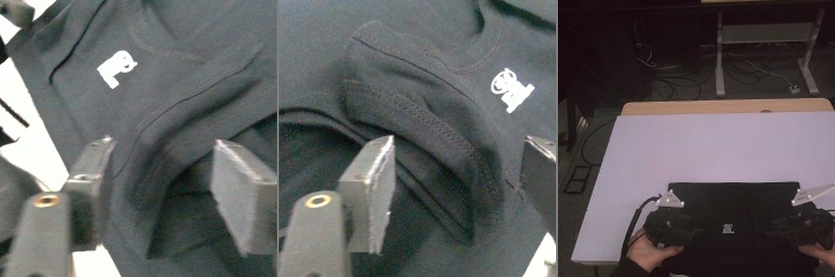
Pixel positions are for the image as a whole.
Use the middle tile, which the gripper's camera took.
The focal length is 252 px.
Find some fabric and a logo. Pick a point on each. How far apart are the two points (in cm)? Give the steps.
Fabric: at (423, 133), depth ≈ 11.7 cm
Logo: at (511, 89), depth ≈ 16.3 cm
Difference in the image plane ≈ 6.2 cm
Depth difference = 16.3 - 11.7 = 4.6 cm
Straight-line distance = √(difference in the image plane² + depth difference²) = √(6.2² + 4.6²) = 7.7 cm
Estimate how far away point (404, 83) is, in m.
0.12
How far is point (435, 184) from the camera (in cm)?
12.8
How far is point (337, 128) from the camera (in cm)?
12.2
